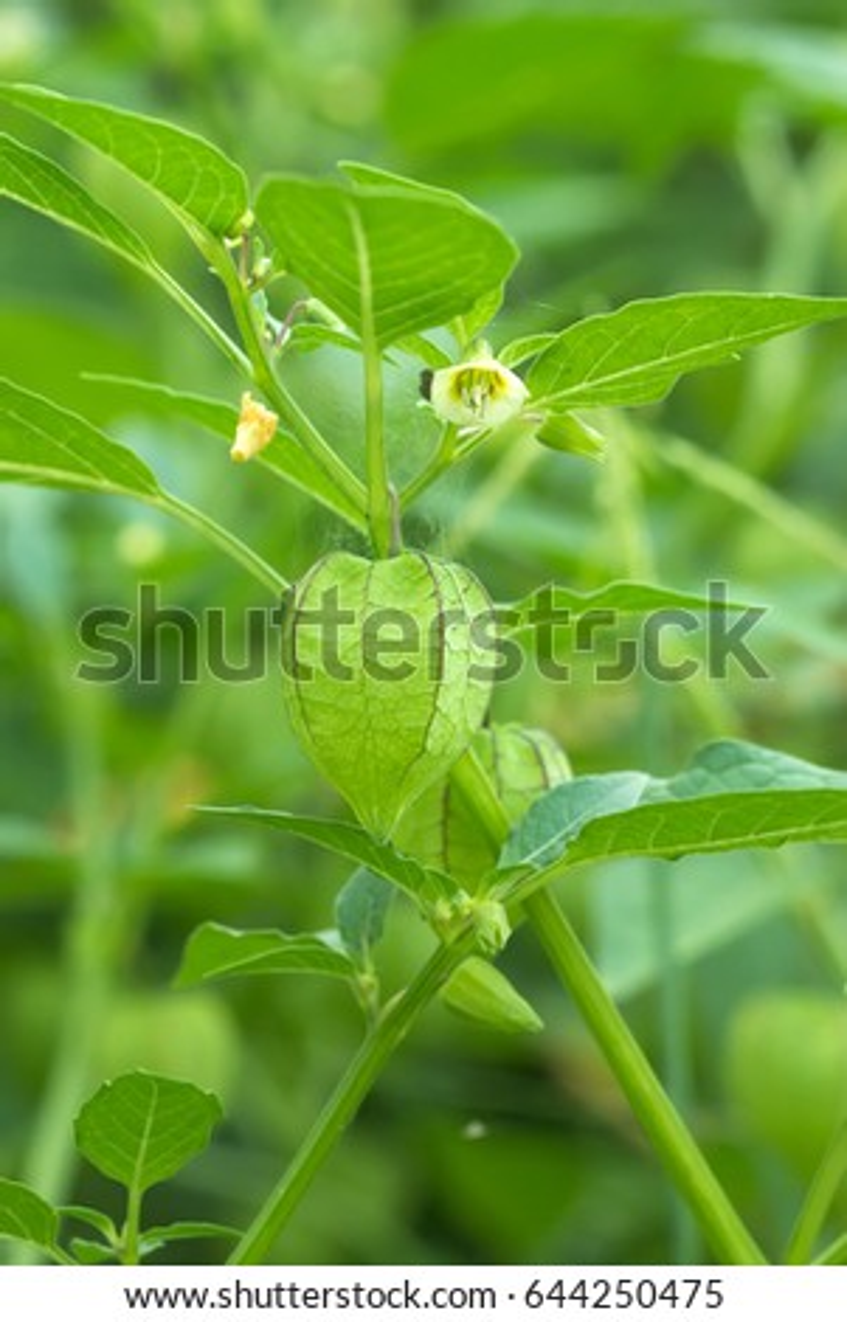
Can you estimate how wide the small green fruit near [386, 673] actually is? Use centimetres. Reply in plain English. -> For the small green fruit near [386, 673], the width is 2.3 centimeters.
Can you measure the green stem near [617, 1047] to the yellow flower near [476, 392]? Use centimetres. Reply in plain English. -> The green stem near [617, 1047] and the yellow flower near [476, 392] sit about 7.8 centimeters from each other.
